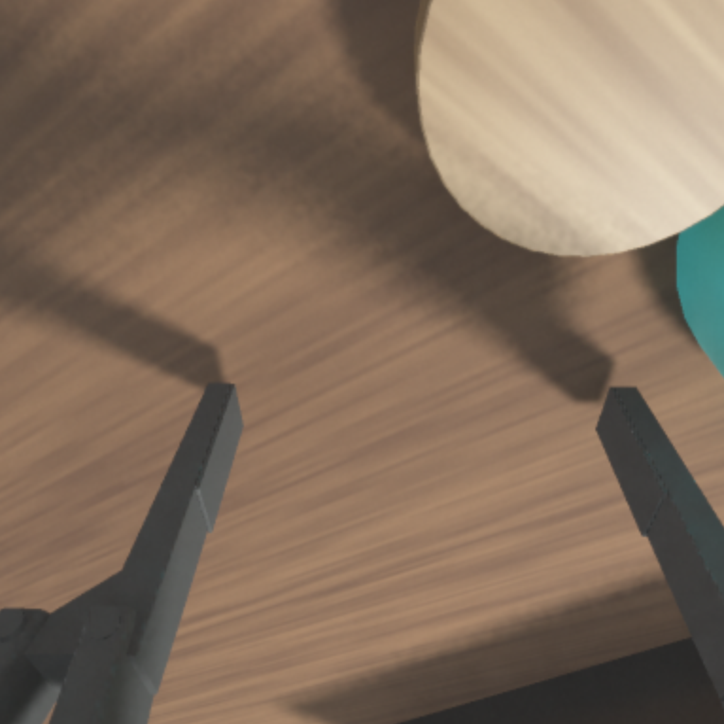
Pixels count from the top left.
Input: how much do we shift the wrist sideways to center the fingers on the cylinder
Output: 2.3 cm to the right
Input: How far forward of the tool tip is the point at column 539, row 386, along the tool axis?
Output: 0.7 cm
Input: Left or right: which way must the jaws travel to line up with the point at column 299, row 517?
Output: Left
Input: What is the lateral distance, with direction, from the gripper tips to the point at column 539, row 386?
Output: 3.2 cm to the right
